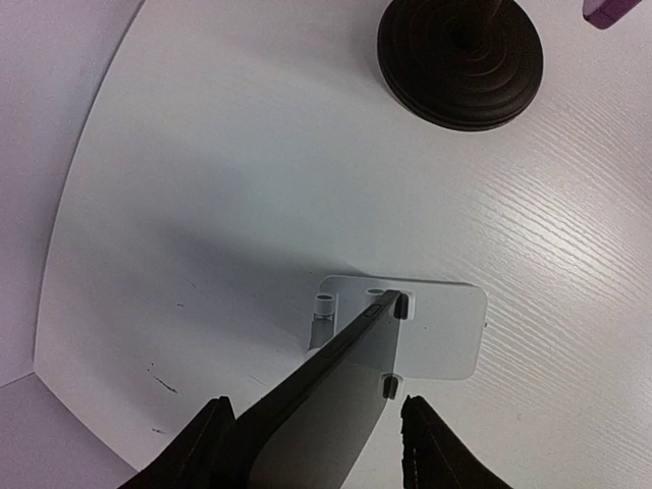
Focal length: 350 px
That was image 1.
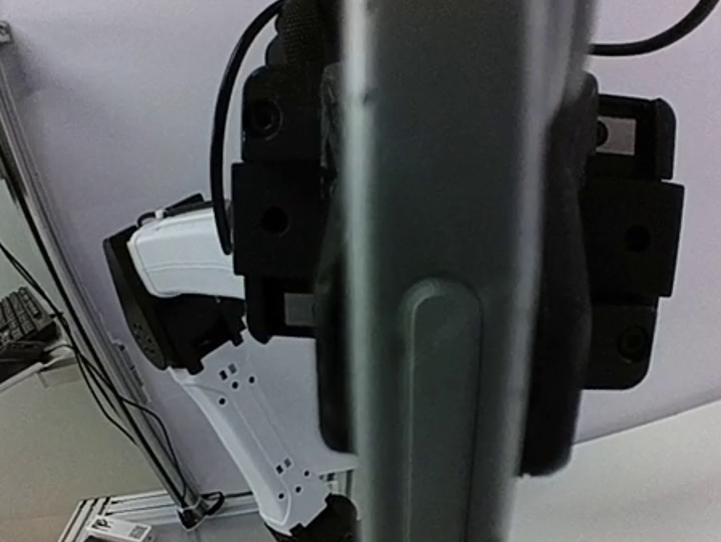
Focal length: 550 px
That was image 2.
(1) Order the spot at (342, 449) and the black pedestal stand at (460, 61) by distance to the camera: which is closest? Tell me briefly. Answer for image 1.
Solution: Looks like the spot at (342, 449).
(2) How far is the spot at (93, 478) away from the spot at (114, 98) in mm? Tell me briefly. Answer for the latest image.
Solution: Around 943 millimetres.
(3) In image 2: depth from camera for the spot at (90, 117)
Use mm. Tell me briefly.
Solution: Approximately 590 millimetres.
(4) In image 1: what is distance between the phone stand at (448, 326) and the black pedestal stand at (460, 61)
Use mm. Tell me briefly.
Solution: approx 167 millimetres
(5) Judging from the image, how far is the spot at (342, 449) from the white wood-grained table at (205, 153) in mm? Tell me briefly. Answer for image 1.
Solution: Best guess: 211 millimetres.
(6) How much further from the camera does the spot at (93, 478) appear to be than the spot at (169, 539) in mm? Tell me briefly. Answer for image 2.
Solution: I'd say 393 millimetres.
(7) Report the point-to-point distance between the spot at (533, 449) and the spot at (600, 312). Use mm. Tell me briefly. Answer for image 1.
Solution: Just about 122 millimetres.
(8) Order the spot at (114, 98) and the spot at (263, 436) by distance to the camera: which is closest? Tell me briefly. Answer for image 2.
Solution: That would be the spot at (263, 436).
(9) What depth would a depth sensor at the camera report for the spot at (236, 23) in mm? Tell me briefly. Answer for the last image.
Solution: About 548 millimetres.
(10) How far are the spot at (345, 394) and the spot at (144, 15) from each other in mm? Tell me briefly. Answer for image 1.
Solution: Roughly 334 millimetres in a straight line.
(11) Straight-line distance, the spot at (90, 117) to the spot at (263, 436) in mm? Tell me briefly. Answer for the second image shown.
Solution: They're about 422 millimetres apart.
